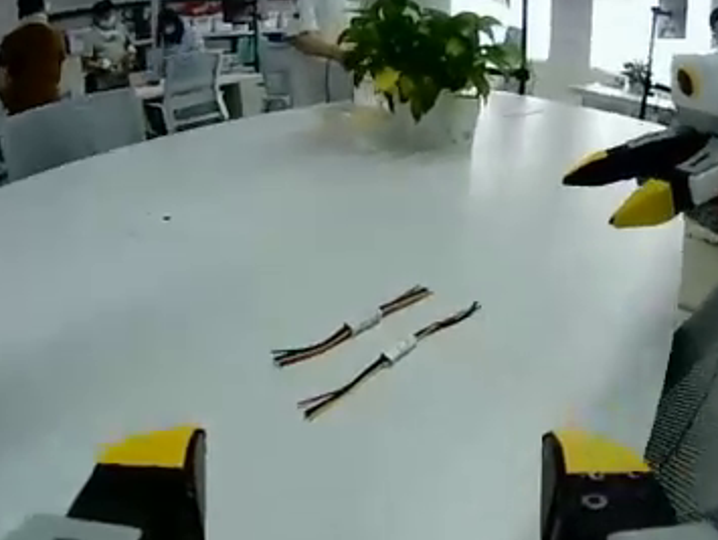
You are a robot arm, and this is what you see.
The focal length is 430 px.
Input: Give the depth of pixel [536, 41] relative to the camera. In mm, please.
Output: 4896 mm
Input: What's the range from the camera to pixel [272, 298] in mm?
Output: 389 mm
Input: For pixel [278, 318] and pixel [654, 102], whose distance to the camera is larger?
Output: pixel [654, 102]
Input: What distance is pixel [684, 373] from the camera at in mm?
Output: 279 mm
Input: Is it pixel [57, 57] or pixel [494, 498] that's closer to the camera?
Output: pixel [494, 498]
